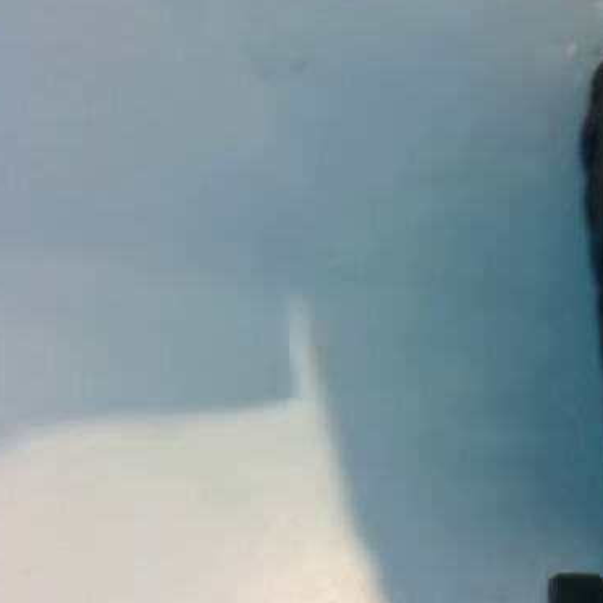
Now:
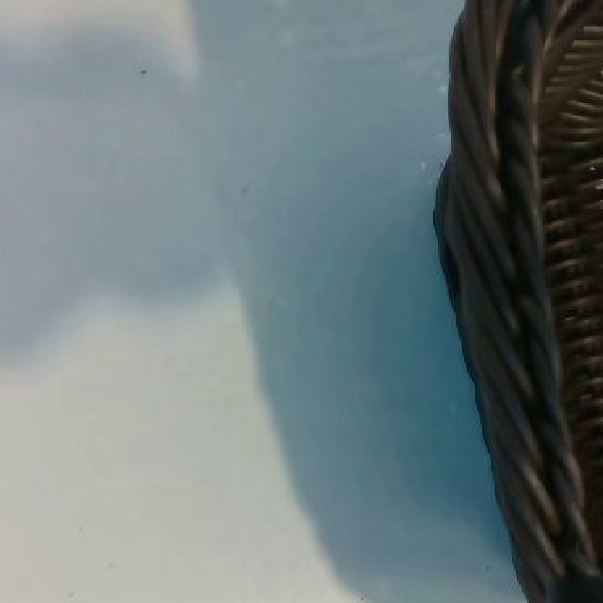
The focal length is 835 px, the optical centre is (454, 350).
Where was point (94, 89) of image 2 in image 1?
out of view
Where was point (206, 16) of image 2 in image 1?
out of view
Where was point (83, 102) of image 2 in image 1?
out of view
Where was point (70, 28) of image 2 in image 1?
out of view
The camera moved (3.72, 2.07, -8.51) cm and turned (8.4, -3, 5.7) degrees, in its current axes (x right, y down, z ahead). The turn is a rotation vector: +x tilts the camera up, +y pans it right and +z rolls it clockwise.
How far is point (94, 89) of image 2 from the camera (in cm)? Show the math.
Same point in image 1: out of view, so can't triangulate
Depth ≈ 19.8 cm
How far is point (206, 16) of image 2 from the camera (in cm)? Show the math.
Same point in image 1: out of view, so can't triangulate
Depth ≈ 20.8 cm
